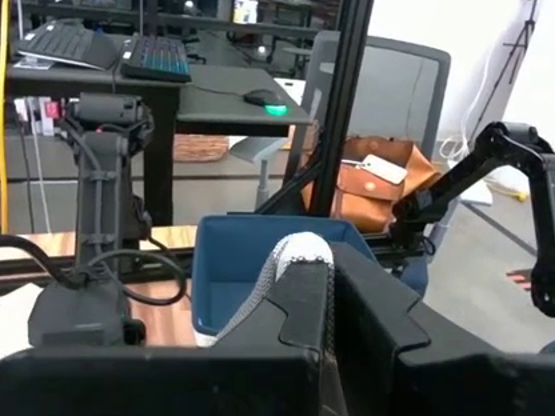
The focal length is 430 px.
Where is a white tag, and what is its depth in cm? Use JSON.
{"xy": [376, 166], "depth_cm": 124.7}
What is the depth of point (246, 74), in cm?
135.0
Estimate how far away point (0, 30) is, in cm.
86.5
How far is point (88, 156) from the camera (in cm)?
41.3
